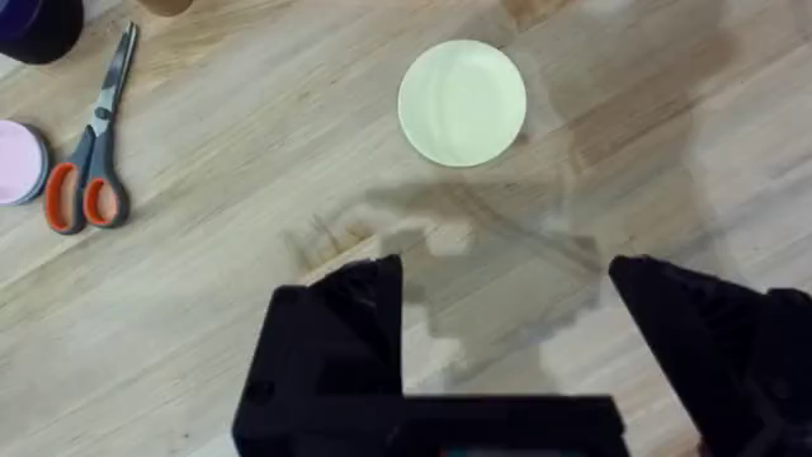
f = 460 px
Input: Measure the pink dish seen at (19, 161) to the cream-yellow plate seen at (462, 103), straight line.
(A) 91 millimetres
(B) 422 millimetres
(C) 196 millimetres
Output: (B) 422 millimetres
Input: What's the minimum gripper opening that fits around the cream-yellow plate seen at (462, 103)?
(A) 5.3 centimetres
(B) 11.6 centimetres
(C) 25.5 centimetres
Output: (B) 11.6 centimetres
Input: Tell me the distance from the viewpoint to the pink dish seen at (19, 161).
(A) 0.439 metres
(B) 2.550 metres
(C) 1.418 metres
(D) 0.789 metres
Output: (A) 0.439 metres
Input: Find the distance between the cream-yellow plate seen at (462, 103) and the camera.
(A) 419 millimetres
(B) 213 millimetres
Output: (A) 419 millimetres
